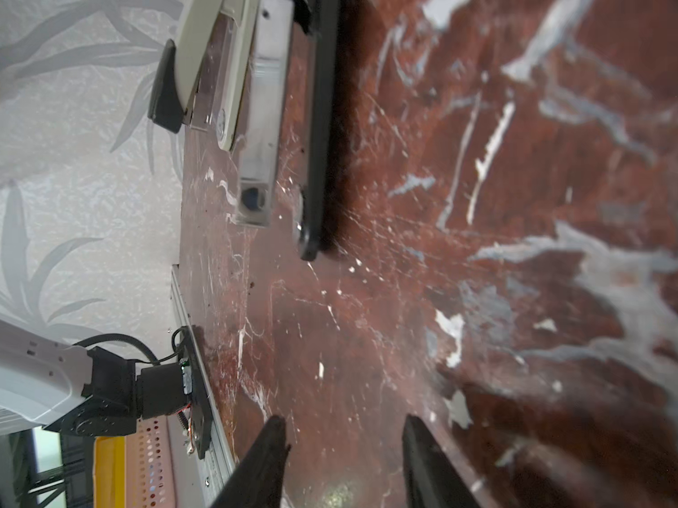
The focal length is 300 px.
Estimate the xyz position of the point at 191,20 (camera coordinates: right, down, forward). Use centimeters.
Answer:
(-11.2, -16.6, 23.3)

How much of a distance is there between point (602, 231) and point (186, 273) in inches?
22.26

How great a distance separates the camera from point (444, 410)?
0.10m

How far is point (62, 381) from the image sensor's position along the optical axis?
30.8cm

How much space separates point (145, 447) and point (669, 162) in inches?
34.83

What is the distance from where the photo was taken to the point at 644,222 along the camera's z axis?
61 mm

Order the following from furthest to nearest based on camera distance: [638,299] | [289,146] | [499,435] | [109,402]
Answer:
[109,402] > [289,146] > [499,435] > [638,299]

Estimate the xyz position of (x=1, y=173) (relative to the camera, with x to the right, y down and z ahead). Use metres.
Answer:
(-0.554, -0.124, 0.501)

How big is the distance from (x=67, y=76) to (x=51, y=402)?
485 millimetres

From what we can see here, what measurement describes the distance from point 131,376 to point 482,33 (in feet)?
1.59

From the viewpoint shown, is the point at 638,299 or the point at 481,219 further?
the point at 481,219

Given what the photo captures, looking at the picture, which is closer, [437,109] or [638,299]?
[638,299]

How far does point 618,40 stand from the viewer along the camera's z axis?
0.212 feet

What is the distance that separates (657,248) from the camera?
60 millimetres

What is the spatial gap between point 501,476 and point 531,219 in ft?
0.22

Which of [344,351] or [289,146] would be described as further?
[289,146]

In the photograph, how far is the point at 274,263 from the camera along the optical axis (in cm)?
21.5

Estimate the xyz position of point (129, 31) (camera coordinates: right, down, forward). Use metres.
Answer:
(-0.359, -0.358, 0.525)

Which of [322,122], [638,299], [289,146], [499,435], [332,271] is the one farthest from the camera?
[289,146]

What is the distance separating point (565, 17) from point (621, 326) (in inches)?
2.68

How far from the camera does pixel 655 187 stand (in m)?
0.06

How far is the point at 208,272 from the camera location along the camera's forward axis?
1.269ft

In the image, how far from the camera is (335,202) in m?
0.15
